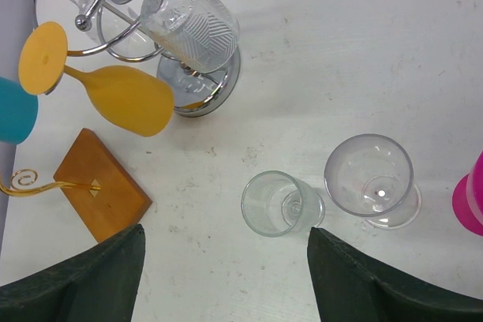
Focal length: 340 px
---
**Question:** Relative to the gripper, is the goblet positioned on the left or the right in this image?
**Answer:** right

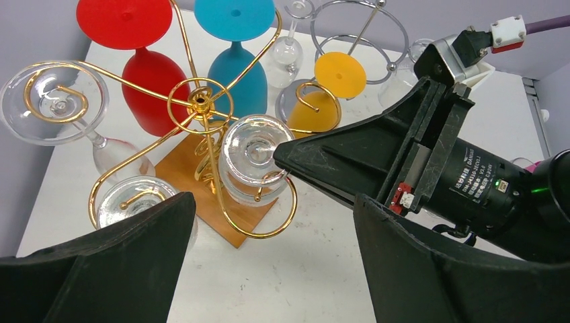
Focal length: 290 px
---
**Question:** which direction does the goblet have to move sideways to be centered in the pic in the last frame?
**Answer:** right

